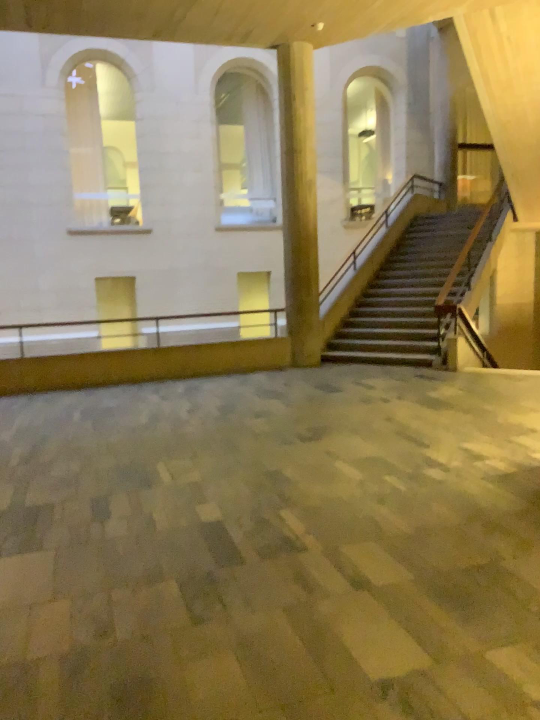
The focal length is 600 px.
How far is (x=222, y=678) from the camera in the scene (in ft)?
7.52

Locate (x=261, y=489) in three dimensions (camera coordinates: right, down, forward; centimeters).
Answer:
(-5, 96, 420)

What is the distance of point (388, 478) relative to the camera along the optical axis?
14.3 feet

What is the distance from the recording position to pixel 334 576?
118 inches

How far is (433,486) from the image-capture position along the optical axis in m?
4.15

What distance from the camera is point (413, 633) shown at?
99.1 inches

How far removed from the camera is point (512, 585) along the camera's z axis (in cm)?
285

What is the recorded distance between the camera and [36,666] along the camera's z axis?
2.38 m

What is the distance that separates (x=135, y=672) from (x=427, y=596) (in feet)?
4.38

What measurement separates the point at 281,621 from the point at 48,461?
2.89 metres

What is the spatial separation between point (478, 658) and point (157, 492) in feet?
8.08

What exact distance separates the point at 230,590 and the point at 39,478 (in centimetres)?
223

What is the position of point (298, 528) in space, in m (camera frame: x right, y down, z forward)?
(0.17, 1.04, 3.56)

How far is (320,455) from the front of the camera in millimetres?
4891

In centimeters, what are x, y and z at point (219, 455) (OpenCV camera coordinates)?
(-41, 85, 494)

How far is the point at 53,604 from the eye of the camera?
2.82m
